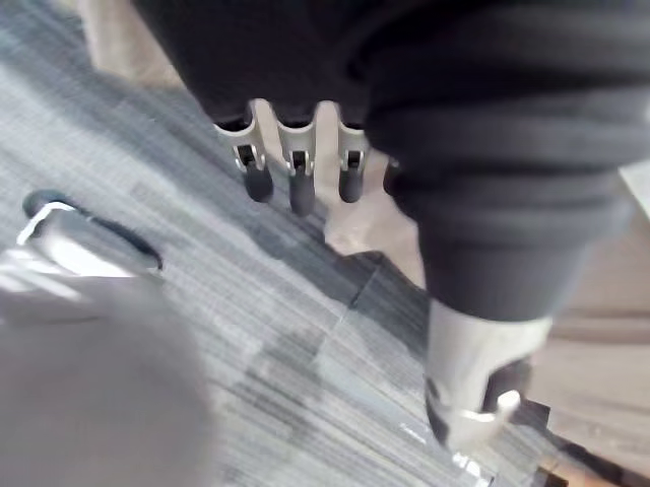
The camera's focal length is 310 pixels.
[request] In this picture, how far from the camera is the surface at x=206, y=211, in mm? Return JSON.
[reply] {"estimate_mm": 549}
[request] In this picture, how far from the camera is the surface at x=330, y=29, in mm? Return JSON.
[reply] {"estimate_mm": 57}
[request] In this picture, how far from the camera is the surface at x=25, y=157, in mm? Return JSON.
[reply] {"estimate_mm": 461}
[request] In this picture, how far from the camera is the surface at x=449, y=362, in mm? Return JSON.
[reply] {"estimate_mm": 76}
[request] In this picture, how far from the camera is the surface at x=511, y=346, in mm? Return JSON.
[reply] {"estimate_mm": 68}
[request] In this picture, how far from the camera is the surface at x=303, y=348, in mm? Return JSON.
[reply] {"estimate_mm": 599}
